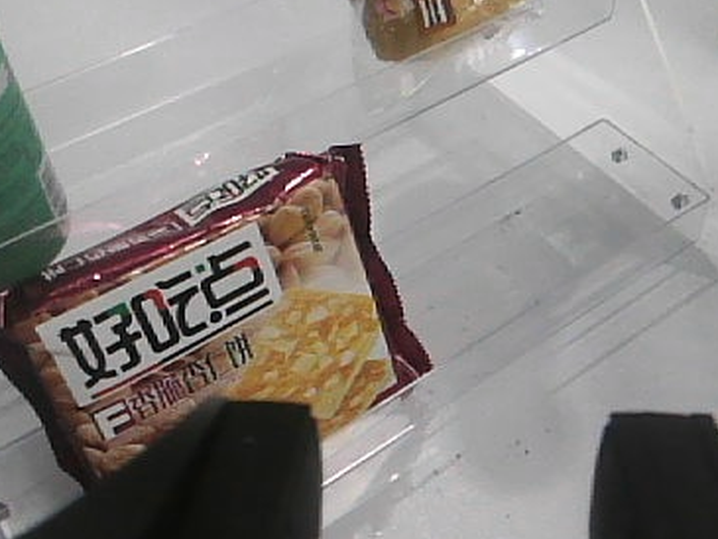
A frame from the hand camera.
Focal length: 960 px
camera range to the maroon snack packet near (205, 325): 35.5 cm.
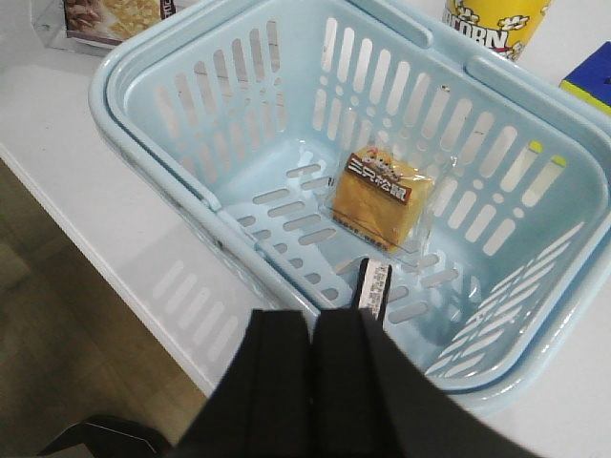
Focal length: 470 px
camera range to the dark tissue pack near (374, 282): 37.1 cm.
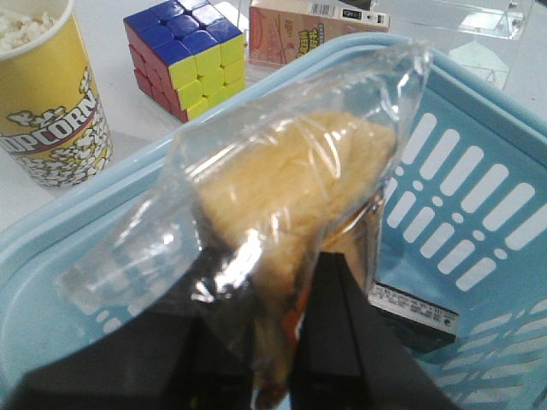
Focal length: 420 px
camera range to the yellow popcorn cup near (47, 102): 32.6 cm.
